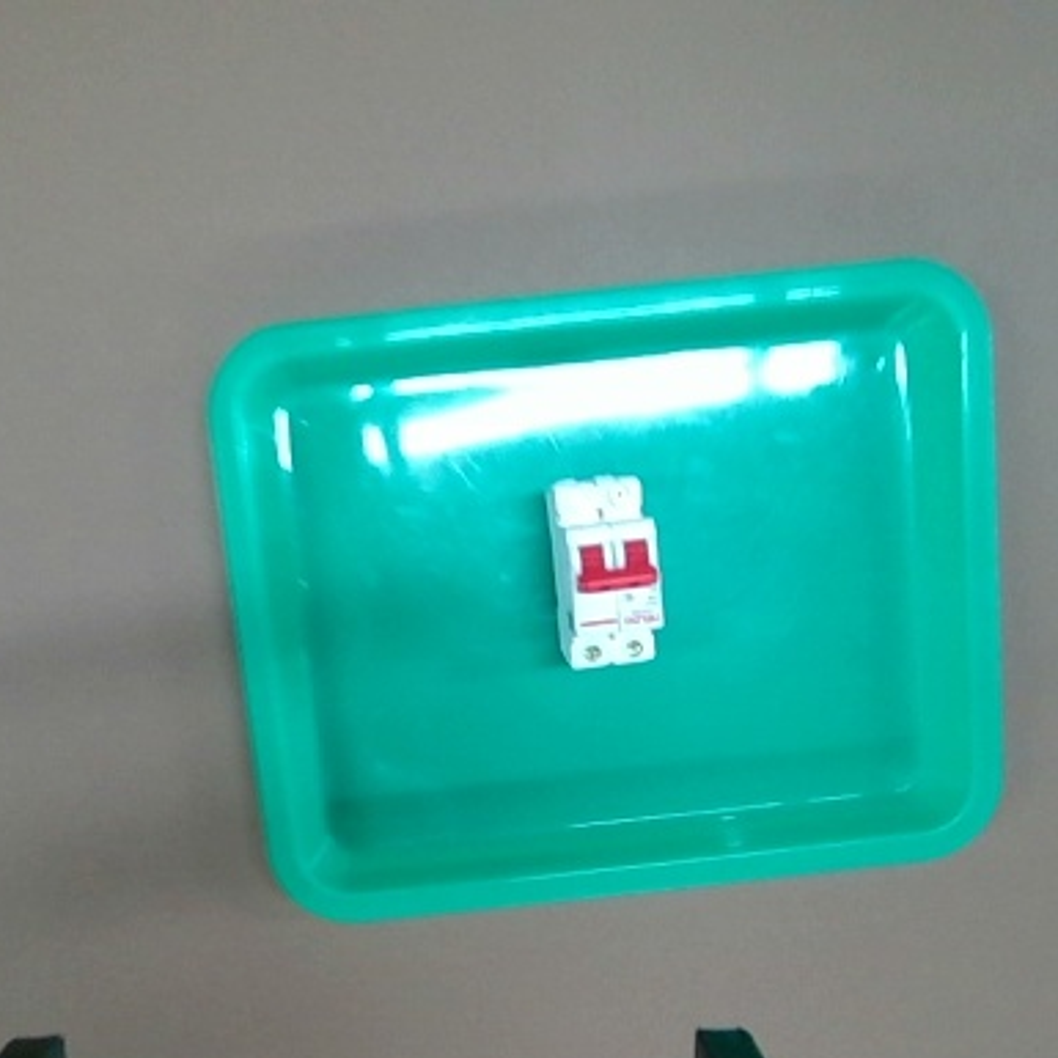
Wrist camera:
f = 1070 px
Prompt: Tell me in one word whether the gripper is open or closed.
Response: Open

Prompt: What's the z-distance of the tray at (388, 688) from the camera? No need to be exact.
Response: Around 49 centimeters.

Prompt: How far off is the breaker at (611, 570) from whoever took this picture? No need to be exact.
Response: Around 42 centimeters.

Prompt: How much is the width of the tray at (388, 688)? No need to be exact.
Response: Around 33 centimeters.

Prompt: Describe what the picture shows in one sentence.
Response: A white circuit breaker with a red switch lies in a green plastic tray on a plain grey surface, with two dark gripper tips at the bottom edge.

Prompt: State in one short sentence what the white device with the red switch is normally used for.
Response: It is used to switch off or cut the power to an electrical circuit.

